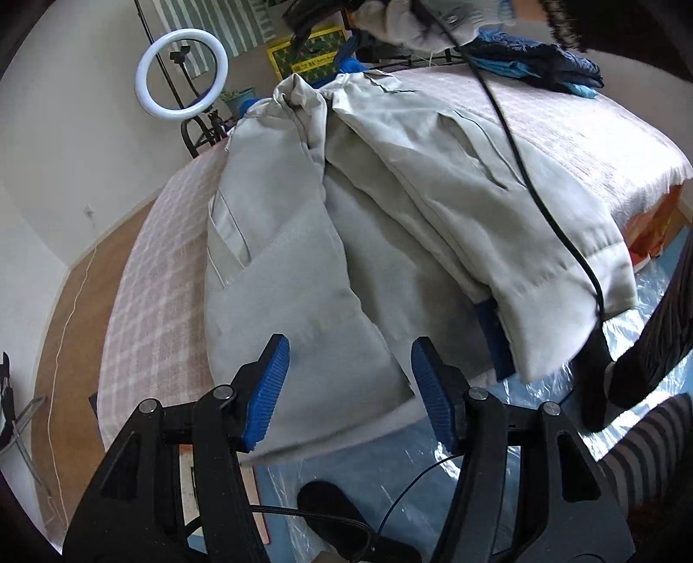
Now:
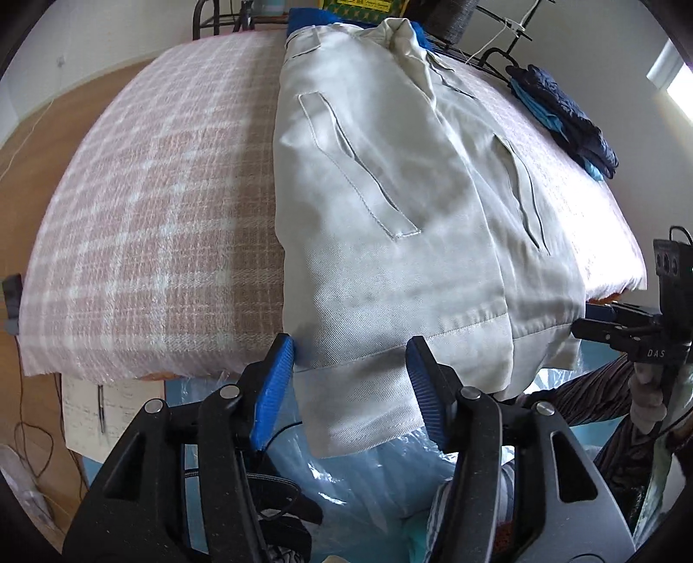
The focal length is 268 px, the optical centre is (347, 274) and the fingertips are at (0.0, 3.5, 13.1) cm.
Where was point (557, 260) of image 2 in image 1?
[543, 190]
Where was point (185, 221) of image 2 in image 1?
[195, 306]
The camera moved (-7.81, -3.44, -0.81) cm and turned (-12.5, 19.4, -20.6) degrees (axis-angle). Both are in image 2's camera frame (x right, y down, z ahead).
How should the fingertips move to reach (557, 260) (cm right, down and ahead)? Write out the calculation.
Match in image 1: (543, 190)
Lens distortion: too large to triangulate
Depth ≈ 16.9 cm
Right of the camera ≈ 17.2 cm
Down from the camera ≈ -1.1 cm
Offset = (right, down, depth) - fingertips = (17.2, -1.1, 16.9) - (0.0, 3.5, 13.1) = (17.2, -4.6, 3.8) cm
Between the fingers? no
